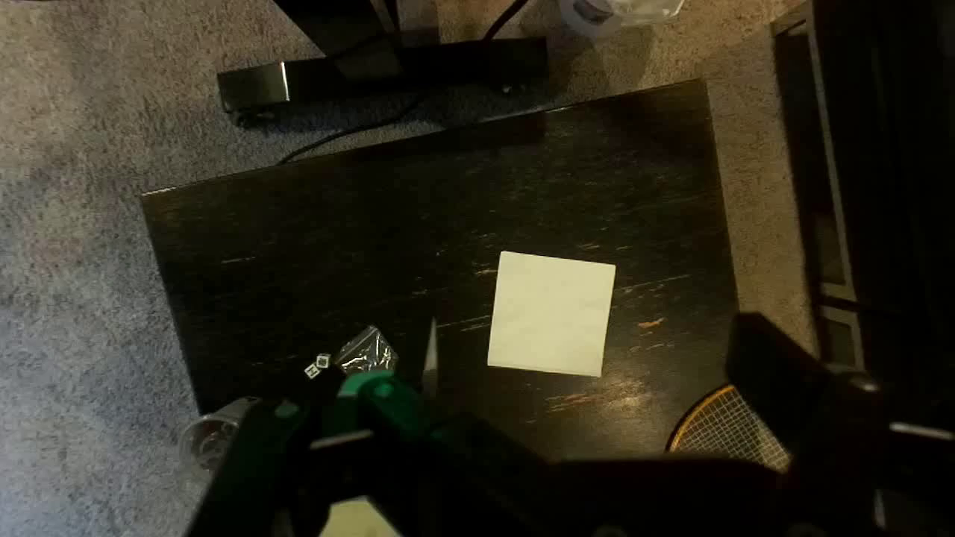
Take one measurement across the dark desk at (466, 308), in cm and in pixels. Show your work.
True span ≈ 80.6 cm
Edge pixels: (186, 366), (731, 255)
Span in the image = √((731 − 186)² + (366 − 255)²) = 556 px
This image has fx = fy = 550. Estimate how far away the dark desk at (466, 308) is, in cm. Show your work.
Distance = focal length × true span / span in the image = 550 × 80.6 / 556 = 79.7 cm
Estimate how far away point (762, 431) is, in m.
0.83
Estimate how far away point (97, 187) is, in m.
1.16
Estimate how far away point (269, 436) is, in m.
0.10
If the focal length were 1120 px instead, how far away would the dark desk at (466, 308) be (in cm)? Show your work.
Distance = focal length × true span / span in the image = 1120 × 80.6 / 556 = 162.4 cm
